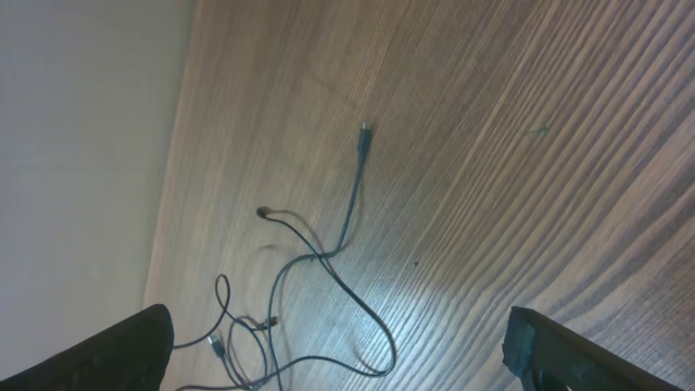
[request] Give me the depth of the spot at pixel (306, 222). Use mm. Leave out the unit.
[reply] 432
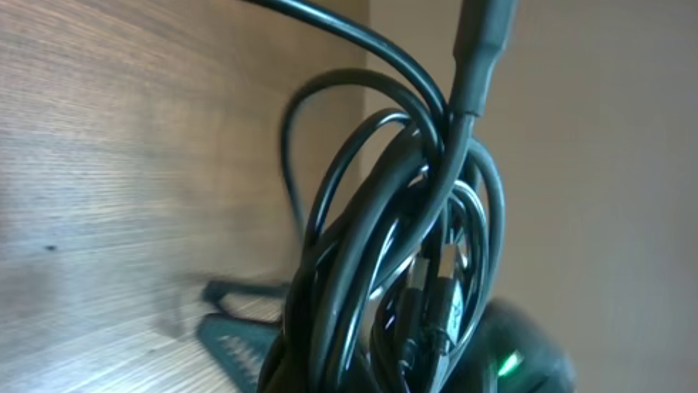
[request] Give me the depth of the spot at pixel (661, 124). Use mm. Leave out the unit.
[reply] 750
